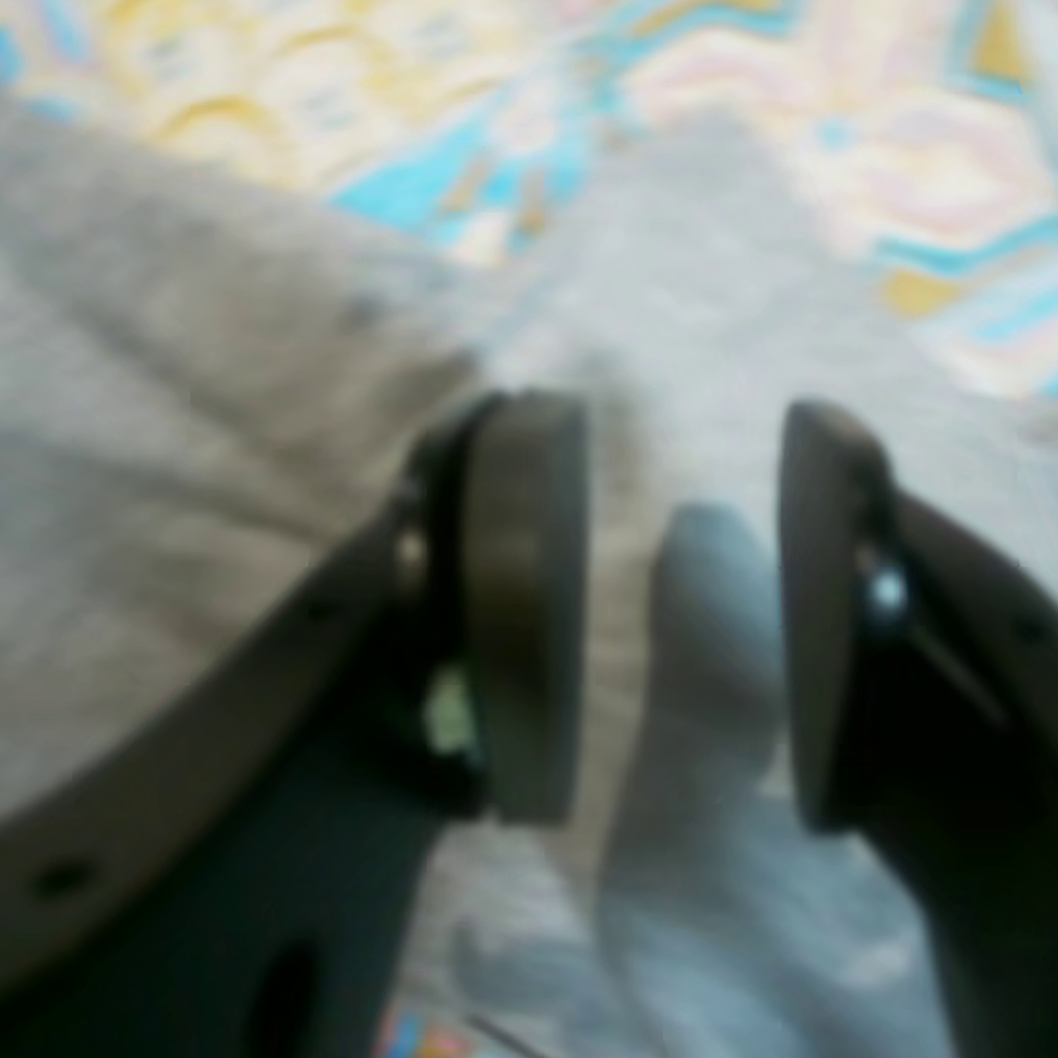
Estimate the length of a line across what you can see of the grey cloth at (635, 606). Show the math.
True size ≈ 17.5 cm
Edges: (511, 1034), (766, 160)
Size in the image = √((766 - 511)² + (1034 - 160)²) = 910 px
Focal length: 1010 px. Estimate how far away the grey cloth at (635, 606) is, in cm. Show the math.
Depth = focal length · true size / size in the image = 1010 · 17.5 / 910 = 19.4 cm
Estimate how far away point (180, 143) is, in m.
0.211
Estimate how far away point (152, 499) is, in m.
0.199
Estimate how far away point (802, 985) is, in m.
0.174
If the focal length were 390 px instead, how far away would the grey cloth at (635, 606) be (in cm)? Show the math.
Depth = focal length · true size / size in the image = 390 · 17.5 / 910 = 7.5 cm
